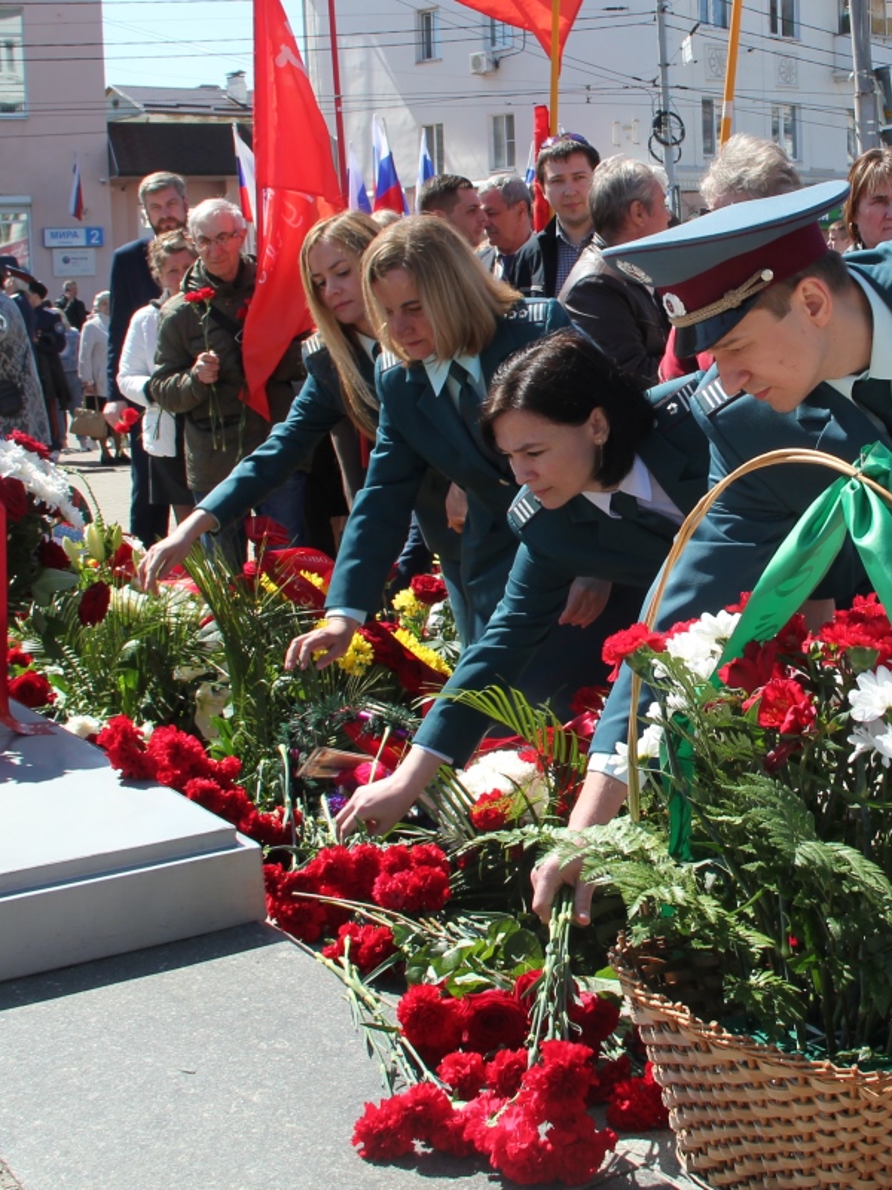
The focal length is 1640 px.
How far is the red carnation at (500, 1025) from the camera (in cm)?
258.2
